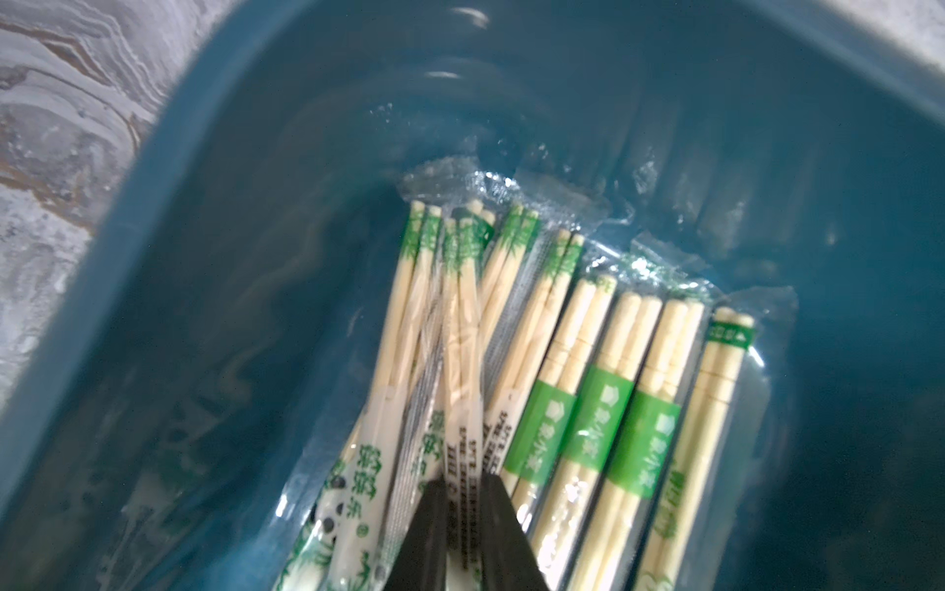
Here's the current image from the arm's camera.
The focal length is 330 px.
You're looking through the wrist camera. How would you move to aim straight at the shallow dark teal plastic tray at x=766, y=138?
1) 0.052 meters right / 0.086 meters down 2) 0.052 meters right / 0.086 meters up 3) 0.052 meters left / 0.086 meters up 4) 0.052 meters left / 0.086 meters down
Answer: 2
How far off is the shallow dark teal plastic tray at x=766, y=138 from whoever took this picture?
1) 0.057 meters 2) 0.031 meters 3) 0.009 meters 4) 0.017 meters
Answer: 1
